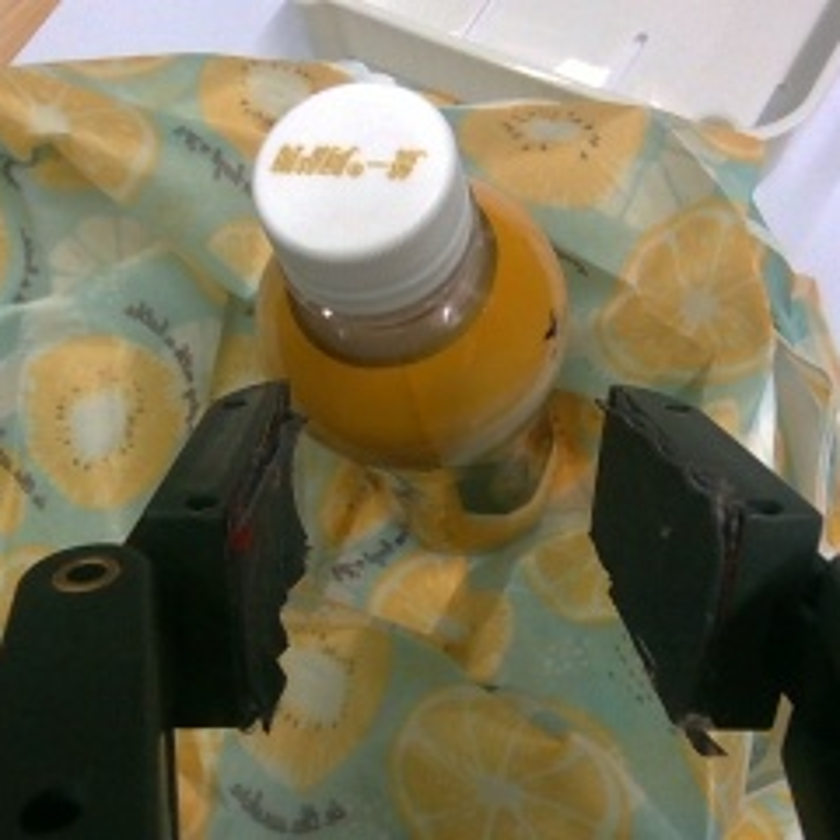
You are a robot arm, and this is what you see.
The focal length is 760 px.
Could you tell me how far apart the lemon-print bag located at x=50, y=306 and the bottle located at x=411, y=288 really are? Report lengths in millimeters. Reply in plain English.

The straight-line distance between the lemon-print bag located at x=50, y=306 and the bottle located at x=411, y=288 is 130 mm.

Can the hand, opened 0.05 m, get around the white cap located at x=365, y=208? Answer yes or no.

yes

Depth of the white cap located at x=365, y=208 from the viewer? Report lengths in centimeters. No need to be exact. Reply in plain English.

The white cap located at x=365, y=208 has a depth from the camera of 10 cm.

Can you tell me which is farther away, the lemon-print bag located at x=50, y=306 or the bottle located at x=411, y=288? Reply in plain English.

Seen from the camera, of the lemon-print bag located at x=50, y=306 and the bottle located at x=411, y=288 the further one is the lemon-print bag.

